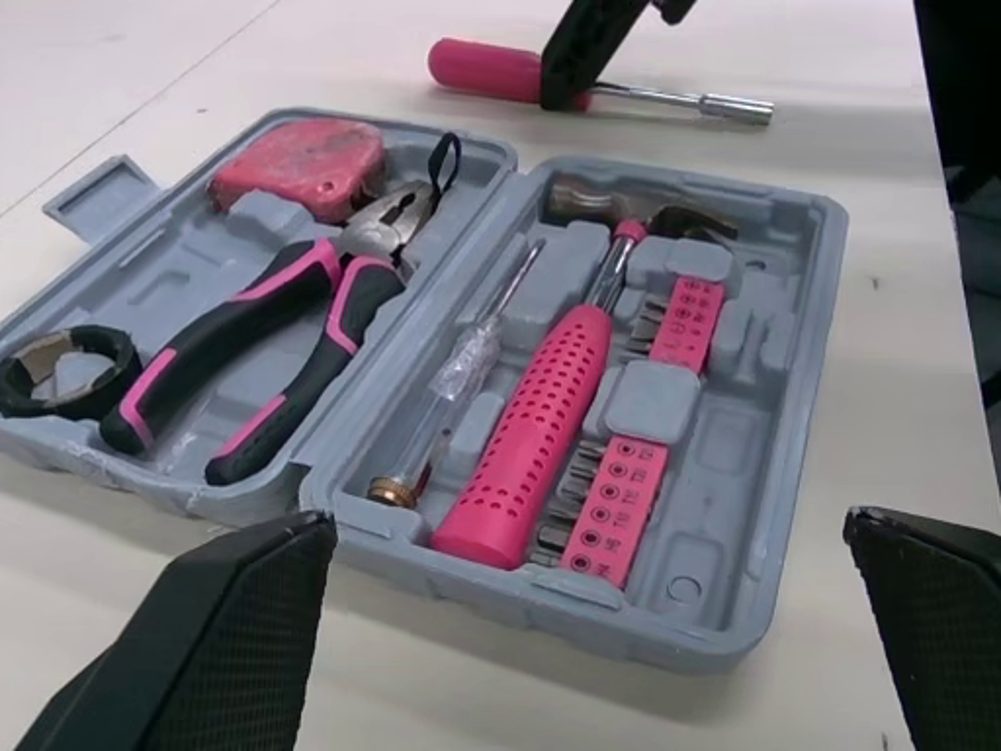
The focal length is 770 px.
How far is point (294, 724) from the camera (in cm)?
8.8
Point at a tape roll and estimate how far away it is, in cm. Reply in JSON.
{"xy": [57, 370], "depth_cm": 23.8}
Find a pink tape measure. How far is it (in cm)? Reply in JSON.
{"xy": [304, 161], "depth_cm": 30.1}
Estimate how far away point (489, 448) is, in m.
0.207
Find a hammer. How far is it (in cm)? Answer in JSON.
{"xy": [536, 419], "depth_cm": 20.9}
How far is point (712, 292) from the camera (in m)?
0.247
